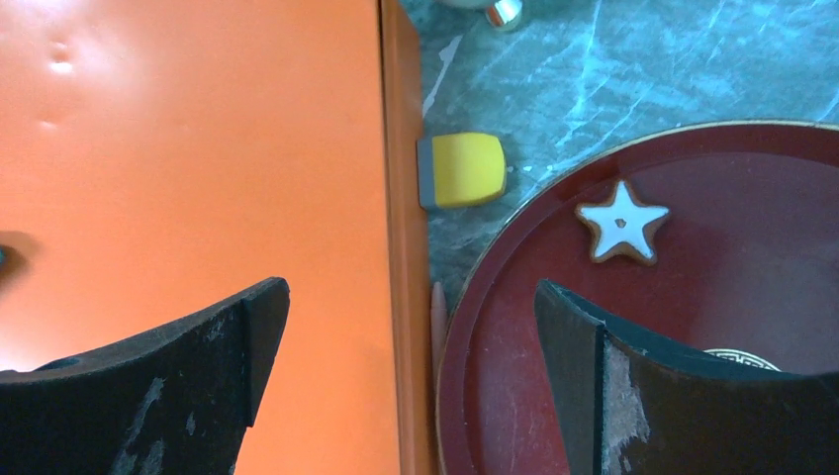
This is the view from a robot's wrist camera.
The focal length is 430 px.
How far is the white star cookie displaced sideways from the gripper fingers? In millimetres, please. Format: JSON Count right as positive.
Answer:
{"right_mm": 112}
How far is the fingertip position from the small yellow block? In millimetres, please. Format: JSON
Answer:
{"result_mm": 124}
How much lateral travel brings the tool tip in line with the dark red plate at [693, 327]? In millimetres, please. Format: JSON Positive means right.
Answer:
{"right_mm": 149}
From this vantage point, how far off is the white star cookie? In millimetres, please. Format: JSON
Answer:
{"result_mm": 234}
